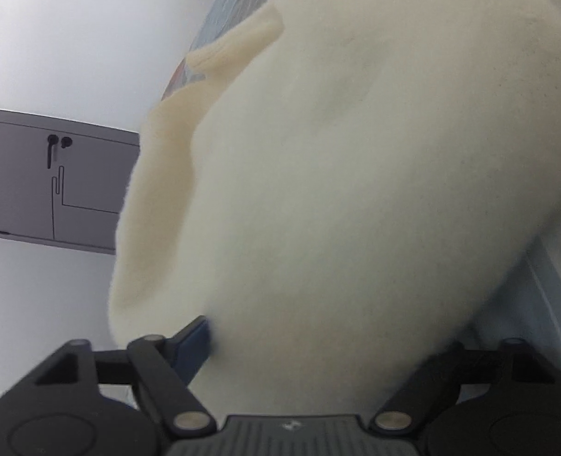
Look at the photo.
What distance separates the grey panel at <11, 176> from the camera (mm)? 1244mm
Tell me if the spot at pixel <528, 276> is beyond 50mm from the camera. yes
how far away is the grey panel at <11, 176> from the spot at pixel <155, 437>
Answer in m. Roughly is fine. 1.75m
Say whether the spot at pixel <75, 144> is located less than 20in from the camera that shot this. no
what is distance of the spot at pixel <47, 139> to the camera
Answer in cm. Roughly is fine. 116cm
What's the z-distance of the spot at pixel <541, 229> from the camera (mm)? 89mm
